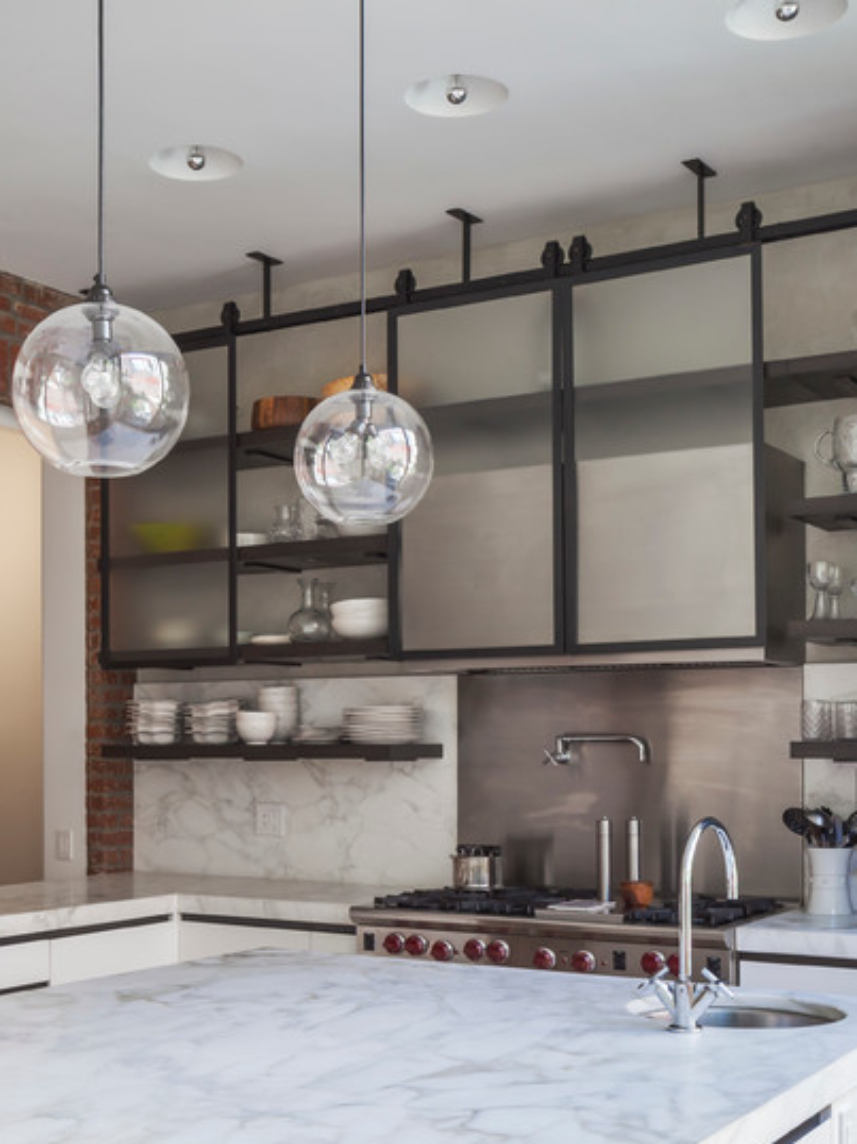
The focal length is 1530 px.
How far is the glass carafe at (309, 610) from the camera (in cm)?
524.2
